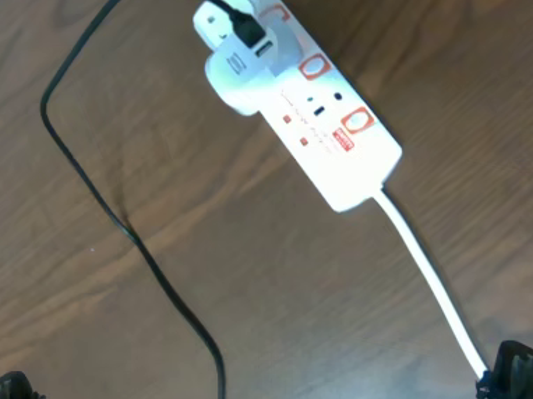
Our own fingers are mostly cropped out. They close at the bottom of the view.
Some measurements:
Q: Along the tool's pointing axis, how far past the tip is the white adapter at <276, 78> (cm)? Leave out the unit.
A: 26.8
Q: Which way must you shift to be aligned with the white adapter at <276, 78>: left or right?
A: right
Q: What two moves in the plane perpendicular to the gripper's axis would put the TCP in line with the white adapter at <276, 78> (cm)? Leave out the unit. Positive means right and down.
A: [2.0, -3.5]
